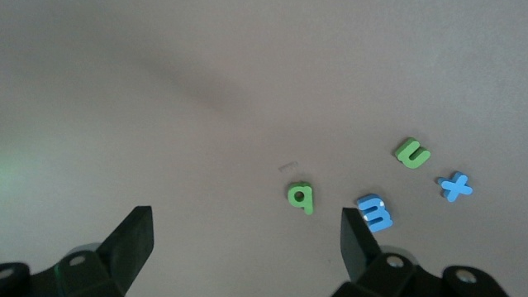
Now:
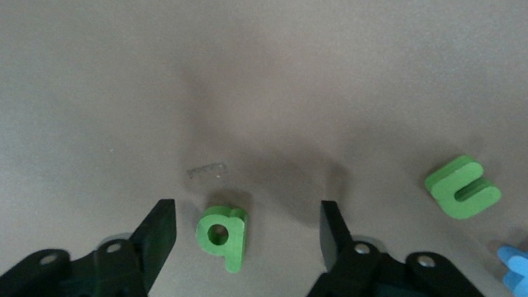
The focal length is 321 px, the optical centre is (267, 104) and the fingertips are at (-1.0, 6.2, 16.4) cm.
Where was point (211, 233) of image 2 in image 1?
[295, 196]
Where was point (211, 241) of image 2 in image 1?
[296, 200]
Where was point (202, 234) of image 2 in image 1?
[291, 197]
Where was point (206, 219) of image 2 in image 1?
[292, 190]
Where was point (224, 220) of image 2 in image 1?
[301, 189]
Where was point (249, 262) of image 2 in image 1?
[317, 208]
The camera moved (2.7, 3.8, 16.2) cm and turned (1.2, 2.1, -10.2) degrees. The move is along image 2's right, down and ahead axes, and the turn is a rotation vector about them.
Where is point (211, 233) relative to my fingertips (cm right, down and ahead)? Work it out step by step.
Match in image 1: (295, 196)
Lens distortion: small
With the camera's turn undone = (295, 196) rotated by (-1.2, -2.1, 10.2) degrees = (266, 206)
Disparity in x = 266 - 211 = 55 px
Pixels from centre = 266 - 267 = -1 px
Depth = (focal length · move right - pixels from centre · move ahead) / disparity = (321 · 2.7 - (-1) · 16.2) / 55 = (866.7 - (-16.2)) / 55 = 882.9 / 55 = 16.1 cm
Right of the camera = (x - centre x) · depth / focal length = (211 - 267) · 16.1 / 321 = -2.8 cm
Down from the camera = (y - centre y) · depth / focal length = (233 - 104) · 16.1 / 321 = 6.5 cm
Offset = (right, down, depth) - fingertips = (-2.8, 6.5, 16.1) - (-1.0, 6.2, 16.4) = (-1.8, 0.3, -0.3) cm
If I closed now, would that point be between the fingertips? yes
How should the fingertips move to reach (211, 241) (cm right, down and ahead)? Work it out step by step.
Match in image 1: (296, 200)
Lens distortion: small
With the camera's turn undone = (296, 200) rotated by (-1.2, -2.1, 10.2) degrees = (266, 210)
Disparity in x = 266 - 211 = 55 px
Pixels from centre = 266 - 267 = -1 px
Depth = (focal length · move right - pixels from centre · move ahead) / disparity = (321 · 2.7 - (-1) · 16.2) / 55 = (866.7 - (-16.2)) / 55 = 882.9 / 55 = 16.1 cm
Right of the camera = (x - centre x) · depth / focal length = (211 - 267) · 16.1 / 321 = -2.8 cm
Down from the camera = (y - centre y) · depth / focal length = (241 - 104) · 16.1 / 321 = 6.9 cm
Offset = (right, down, depth) - fingertips = (-2.8, 6.9, 16.1) - (-1.0, 6.2, 16.4) = (-1.8, 0.7, -0.3) cm
If I closed now, would that point be between the fingertips? yes
